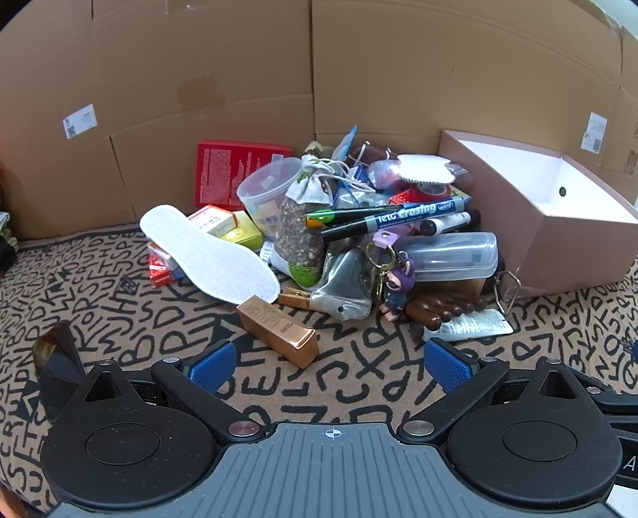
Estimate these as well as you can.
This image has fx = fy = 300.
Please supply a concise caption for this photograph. Gripper facing a pile of household clutter
Work out how far the gold box located at [279, 329] is from the red box located at [235, 171]. 26.6 centimeters.
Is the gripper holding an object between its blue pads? No, it is not.
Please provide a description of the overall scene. A pile of assorted small items, including markers, plastic containers, a shoe insole and small boxes, rests on a brown fabric printed with black letter-like shapes. Cardboard panels stand behind the pile, and an open box lies on its side at the right. The black and grey parts of a gripper with blue pads occupy the foreground.
